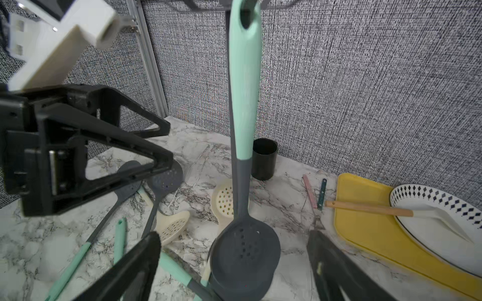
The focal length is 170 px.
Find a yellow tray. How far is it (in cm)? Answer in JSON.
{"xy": [374, 232], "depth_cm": 39.8}
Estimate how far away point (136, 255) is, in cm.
7.5
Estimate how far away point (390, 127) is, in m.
0.439
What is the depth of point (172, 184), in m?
0.509
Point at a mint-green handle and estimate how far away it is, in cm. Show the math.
Location: (245, 113)
Edge pixels: (230, 80), (259, 80)
Apparent size = 259 − 230 = 29 px
Physical size ≈ 2.1 cm
Distance = focal length × physical size / apparent size = 170 × 2.1 / 29 = 12.3 cm
